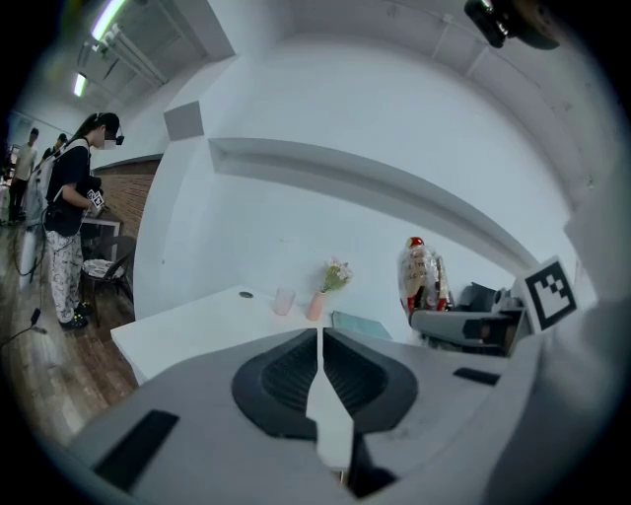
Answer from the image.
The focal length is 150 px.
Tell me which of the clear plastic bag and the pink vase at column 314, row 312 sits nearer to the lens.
clear plastic bag

